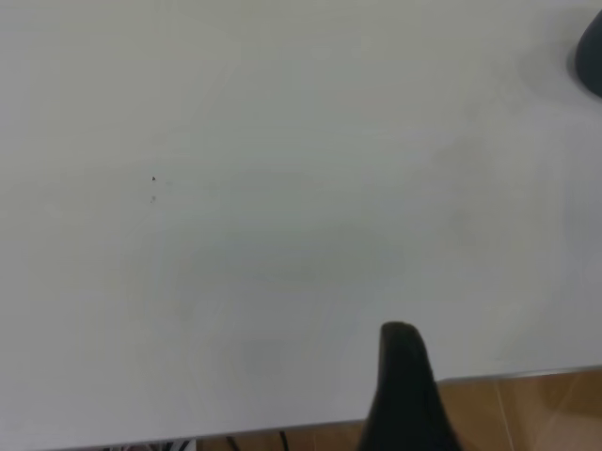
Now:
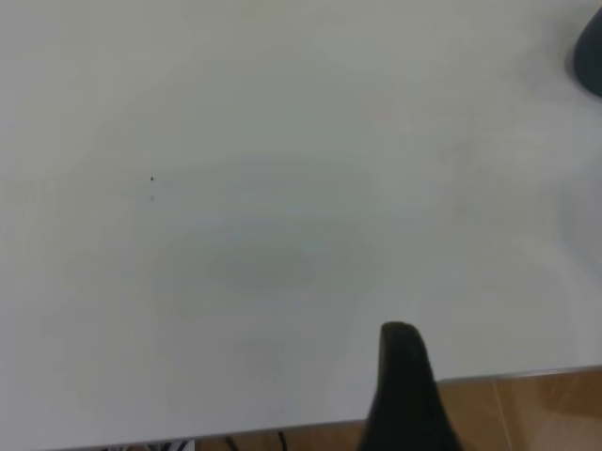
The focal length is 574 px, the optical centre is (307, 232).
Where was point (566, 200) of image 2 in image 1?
[567, 201]
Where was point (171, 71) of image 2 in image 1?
[173, 72]
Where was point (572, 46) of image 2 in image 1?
[574, 47]
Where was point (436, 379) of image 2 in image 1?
[437, 379]
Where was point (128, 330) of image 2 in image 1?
[130, 330]
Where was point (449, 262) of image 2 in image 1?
[450, 263]
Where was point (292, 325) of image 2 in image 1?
[293, 325]
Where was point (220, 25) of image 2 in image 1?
[222, 26]
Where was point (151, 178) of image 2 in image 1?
[153, 179]
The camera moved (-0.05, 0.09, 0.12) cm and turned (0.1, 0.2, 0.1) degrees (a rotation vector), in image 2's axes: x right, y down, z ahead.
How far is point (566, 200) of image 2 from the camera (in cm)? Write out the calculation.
Match in image 1: (567, 201)
Lens distortion: small
Corrected for the turn = (567, 201) rotated by (-0.1, -0.2, -0.1) degrees = (565, 202)
Disparity in y = 202 − 200 = 2 px, too small to triangulate
Depth by eye ≈ 54.7 cm
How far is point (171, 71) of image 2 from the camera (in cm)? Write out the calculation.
Match in image 1: (173, 72)
Lens distortion: small
Corrected for the turn = (173, 72) rotated by (-0.1, -0.2, -0.1) degrees = (171, 73)
Disparity in y = 73 − 71 = 2 px, too small to triangulate
Depth by eye ≈ 60.0 cm
